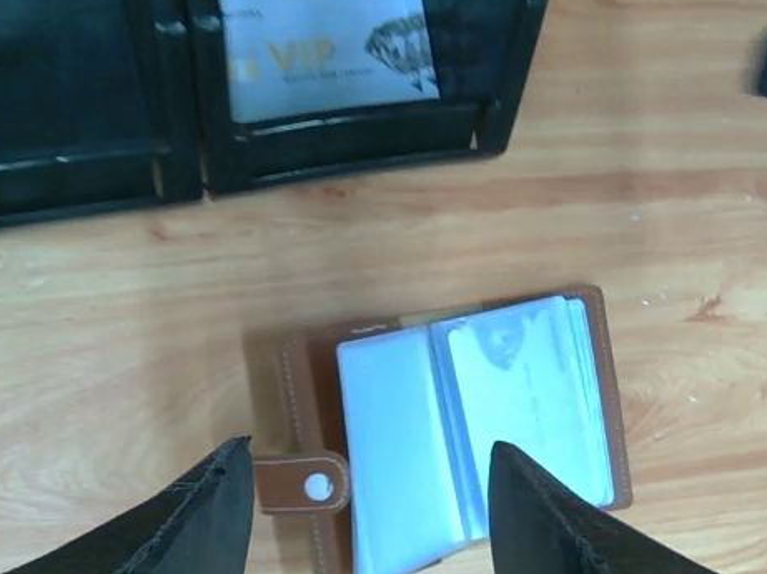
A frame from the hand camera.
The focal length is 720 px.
| the card holder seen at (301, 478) left-right offset from the jaws | left by 1.0in |
| gap fingertips the pale printed credit card seen at (325, 20) | 8.4in |
| the card holder distance along gripper axis | 1.8in |
